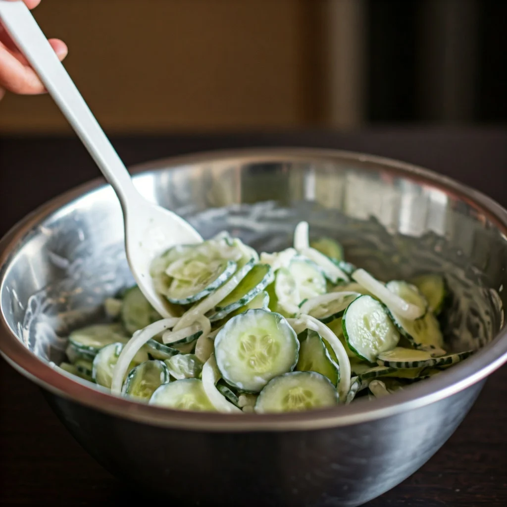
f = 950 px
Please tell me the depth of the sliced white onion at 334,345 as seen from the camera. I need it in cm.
49.1

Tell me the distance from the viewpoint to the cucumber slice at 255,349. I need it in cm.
48.7

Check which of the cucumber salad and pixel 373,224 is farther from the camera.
pixel 373,224

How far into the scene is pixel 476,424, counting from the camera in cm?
52.5

